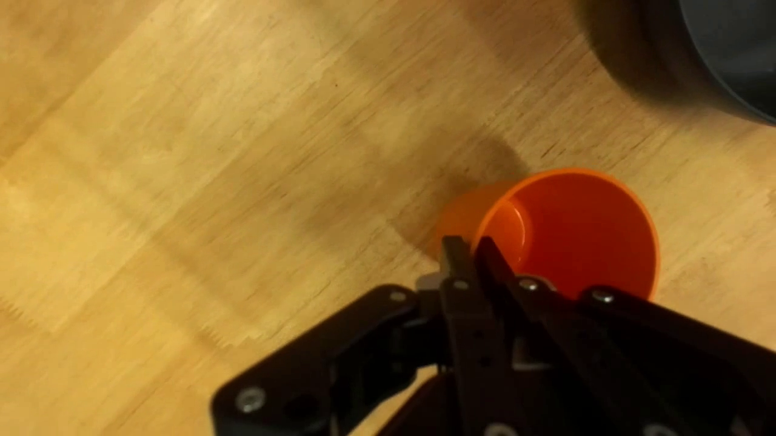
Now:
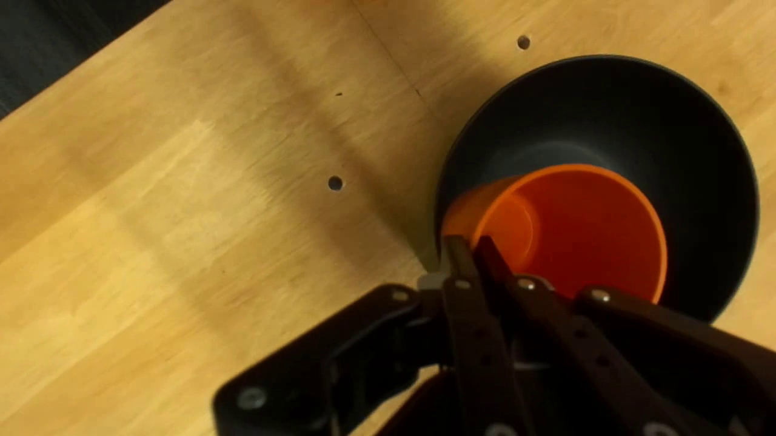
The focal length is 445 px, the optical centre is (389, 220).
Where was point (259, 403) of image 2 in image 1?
on the gripper
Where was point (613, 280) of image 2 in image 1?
moved
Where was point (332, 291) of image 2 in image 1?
[466, 101]
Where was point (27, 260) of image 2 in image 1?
[101, 88]
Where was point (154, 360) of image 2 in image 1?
[267, 200]
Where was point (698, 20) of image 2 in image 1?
out of view
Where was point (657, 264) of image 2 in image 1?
moved
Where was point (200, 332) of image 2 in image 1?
[315, 162]
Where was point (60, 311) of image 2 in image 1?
[151, 149]
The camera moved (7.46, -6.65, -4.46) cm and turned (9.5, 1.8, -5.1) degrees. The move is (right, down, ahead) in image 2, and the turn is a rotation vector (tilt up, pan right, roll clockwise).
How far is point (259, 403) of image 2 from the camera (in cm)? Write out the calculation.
Same point in image 1: it moves with the camera, so can't triangulate
Depth ≈ 8.3 cm
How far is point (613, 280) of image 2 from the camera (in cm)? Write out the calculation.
Same point in image 1: it moved, so can't triangulate
Depth ≈ 20.2 cm
